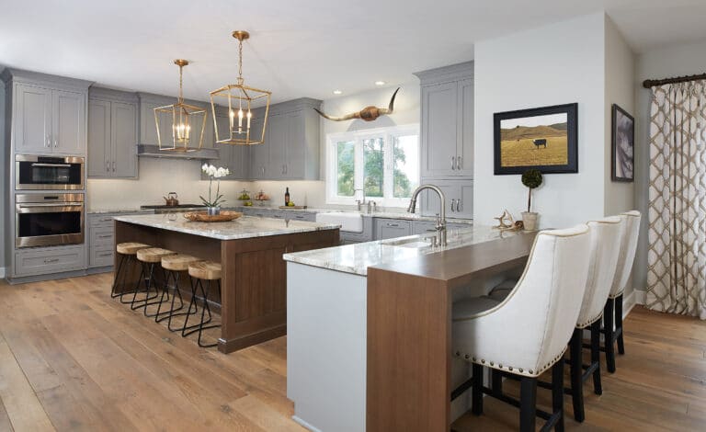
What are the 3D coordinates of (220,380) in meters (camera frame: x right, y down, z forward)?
(-0.85, 1.04, 2.76)

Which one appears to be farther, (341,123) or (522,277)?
(341,123)

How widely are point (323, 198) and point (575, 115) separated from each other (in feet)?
13.9

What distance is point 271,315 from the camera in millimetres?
3523

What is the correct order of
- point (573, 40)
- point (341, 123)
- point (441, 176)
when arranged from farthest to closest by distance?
point (341, 123) > point (441, 176) > point (573, 40)

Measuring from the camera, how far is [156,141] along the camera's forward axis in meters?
6.74

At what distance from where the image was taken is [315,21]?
11.9ft

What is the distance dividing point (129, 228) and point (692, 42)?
241 inches

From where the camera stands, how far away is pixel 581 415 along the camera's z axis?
2.27 meters

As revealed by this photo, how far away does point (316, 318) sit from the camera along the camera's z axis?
7.01 feet

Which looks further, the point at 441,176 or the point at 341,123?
the point at 341,123

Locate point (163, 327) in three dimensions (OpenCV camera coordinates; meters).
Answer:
(-1.65, 0.97, 3.77)

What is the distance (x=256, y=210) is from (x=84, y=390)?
4953 mm

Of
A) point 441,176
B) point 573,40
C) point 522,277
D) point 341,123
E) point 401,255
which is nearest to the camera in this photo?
point 522,277

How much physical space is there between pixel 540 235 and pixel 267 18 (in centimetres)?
296

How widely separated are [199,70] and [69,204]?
2.51 meters

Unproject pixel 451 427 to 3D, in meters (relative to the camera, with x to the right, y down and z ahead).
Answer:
(0.51, 1.09, 2.23)

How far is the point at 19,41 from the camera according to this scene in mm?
4199

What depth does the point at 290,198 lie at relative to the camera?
295 inches

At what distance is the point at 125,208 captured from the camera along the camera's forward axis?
6660 millimetres

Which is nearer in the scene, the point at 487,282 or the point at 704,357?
the point at 487,282

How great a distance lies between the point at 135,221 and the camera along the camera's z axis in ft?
14.6

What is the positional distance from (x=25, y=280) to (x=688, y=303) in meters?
7.43
